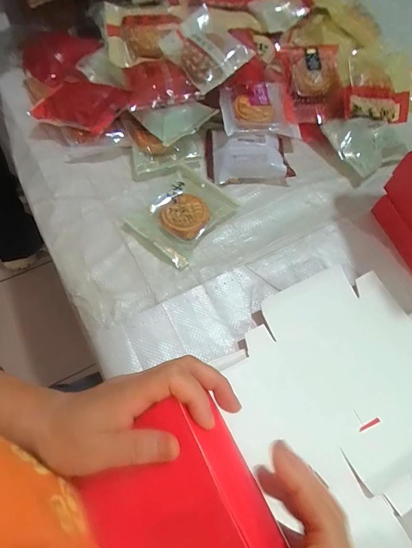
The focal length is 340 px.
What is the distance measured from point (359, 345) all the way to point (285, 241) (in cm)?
16.7

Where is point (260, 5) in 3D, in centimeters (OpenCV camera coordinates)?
(8.6, -42.8, 53.4)

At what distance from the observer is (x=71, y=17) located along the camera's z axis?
2.019 feet

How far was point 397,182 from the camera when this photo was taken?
1.440ft

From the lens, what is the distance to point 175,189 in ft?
1.580

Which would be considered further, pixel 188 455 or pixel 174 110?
pixel 174 110

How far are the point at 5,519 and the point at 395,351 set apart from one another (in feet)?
1.348

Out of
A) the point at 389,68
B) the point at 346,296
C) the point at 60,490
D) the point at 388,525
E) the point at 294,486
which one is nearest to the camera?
the point at 294,486

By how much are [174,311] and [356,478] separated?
27.2cm

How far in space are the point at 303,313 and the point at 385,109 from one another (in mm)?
353

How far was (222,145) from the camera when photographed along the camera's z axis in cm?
51.9

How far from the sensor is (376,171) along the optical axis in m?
0.510

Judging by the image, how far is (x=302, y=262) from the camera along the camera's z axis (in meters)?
0.468

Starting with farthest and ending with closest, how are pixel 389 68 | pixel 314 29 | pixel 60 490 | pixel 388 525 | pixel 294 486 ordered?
1. pixel 314 29
2. pixel 389 68
3. pixel 388 525
4. pixel 60 490
5. pixel 294 486

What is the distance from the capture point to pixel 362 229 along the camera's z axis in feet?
1.605

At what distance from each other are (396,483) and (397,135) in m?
0.475

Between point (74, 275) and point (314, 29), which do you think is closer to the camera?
point (74, 275)

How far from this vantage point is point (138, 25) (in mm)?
512

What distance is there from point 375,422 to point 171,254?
1.046 ft

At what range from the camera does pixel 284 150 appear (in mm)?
548

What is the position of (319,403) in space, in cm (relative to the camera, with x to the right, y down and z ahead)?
(13.0, 14.8, 38.4)

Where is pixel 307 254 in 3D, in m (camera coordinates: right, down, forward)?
(0.142, -0.027, 0.470)

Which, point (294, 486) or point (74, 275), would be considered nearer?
point (294, 486)
